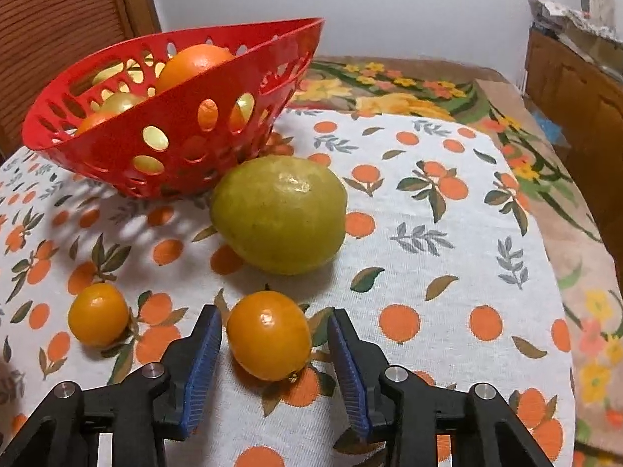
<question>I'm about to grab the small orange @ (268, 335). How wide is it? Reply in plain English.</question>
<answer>It measures about 3.3 centimetres.</answer>
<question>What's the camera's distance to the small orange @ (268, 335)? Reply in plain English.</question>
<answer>Around 11.2 centimetres.</answer>
